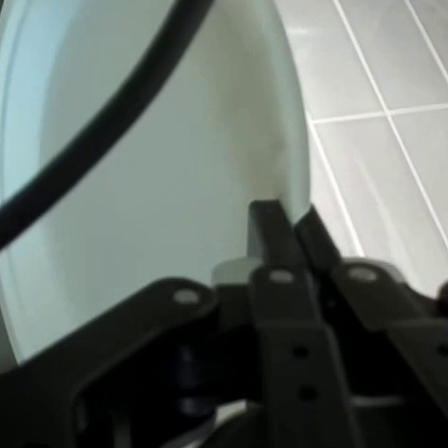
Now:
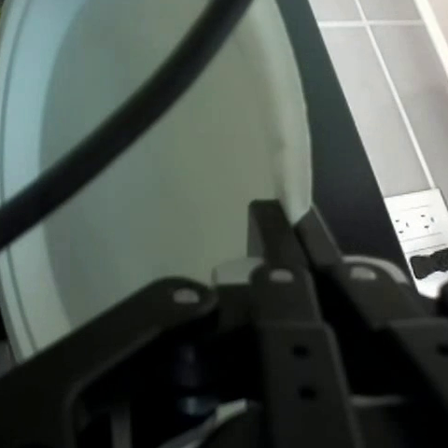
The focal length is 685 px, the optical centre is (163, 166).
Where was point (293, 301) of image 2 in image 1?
on the gripper
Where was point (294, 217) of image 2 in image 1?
on the gripper
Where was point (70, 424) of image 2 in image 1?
on the gripper
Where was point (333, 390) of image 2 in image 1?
on the gripper
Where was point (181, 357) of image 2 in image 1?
on the gripper
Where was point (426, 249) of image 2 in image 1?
out of view
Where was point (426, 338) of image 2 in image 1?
on the gripper
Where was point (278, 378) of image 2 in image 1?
on the gripper
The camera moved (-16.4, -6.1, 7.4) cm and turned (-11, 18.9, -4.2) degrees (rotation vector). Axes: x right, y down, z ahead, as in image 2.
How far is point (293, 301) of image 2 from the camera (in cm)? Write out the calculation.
In image 1: it moves with the camera, so can't triangulate
Depth by eye ≈ 11.8 cm
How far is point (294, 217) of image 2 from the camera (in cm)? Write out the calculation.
In image 1: it moves with the camera, so can't triangulate
Depth by eye ≈ 15.8 cm
